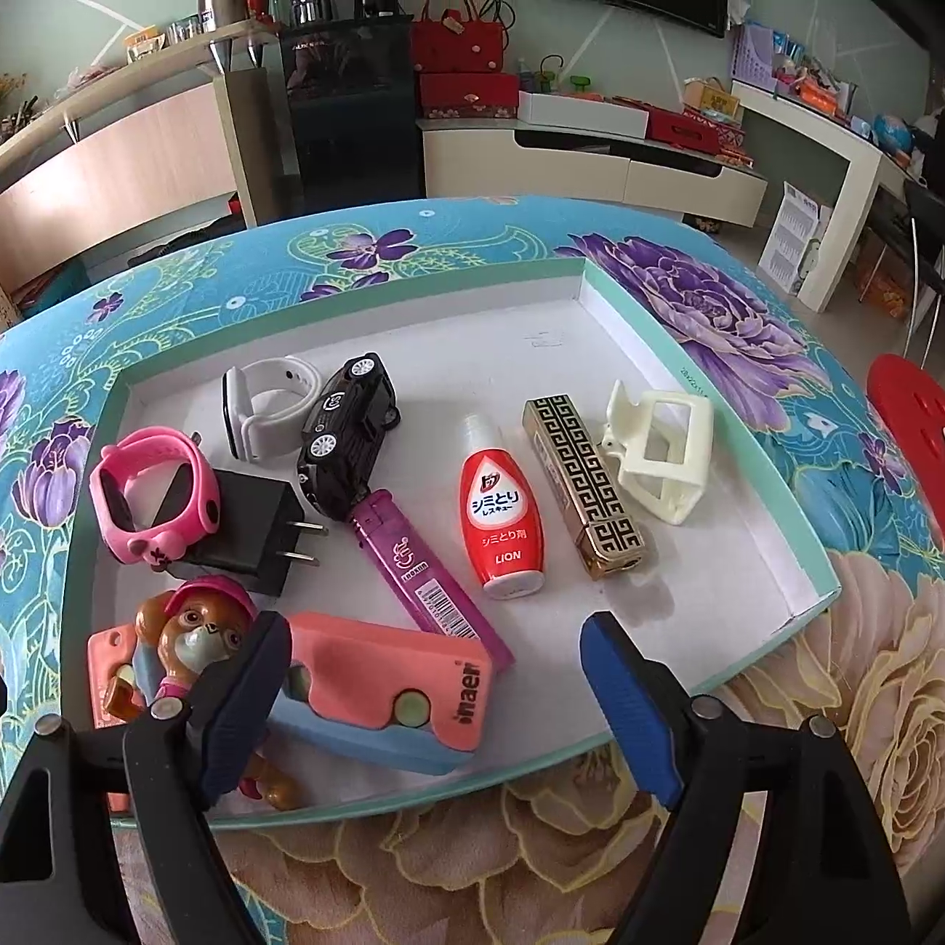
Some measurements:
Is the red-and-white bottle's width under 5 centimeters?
yes
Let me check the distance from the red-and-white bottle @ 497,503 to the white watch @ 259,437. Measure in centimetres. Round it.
~10 centimeters
